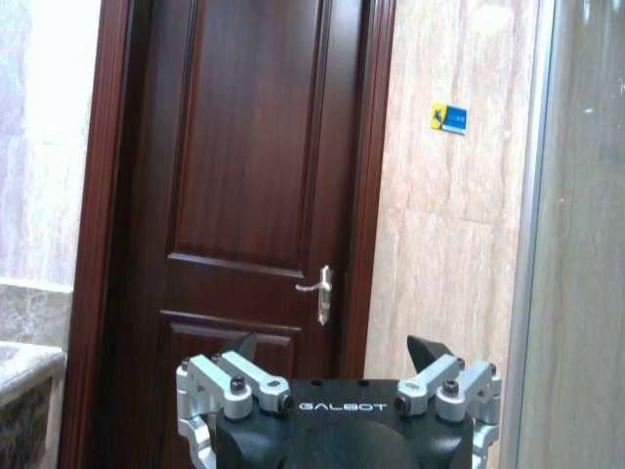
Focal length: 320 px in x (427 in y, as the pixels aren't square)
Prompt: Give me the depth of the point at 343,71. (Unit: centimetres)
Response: 109.8 centimetres

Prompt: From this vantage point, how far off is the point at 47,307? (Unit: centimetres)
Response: 83.8 centimetres

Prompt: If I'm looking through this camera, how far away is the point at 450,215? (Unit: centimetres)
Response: 104.2 centimetres

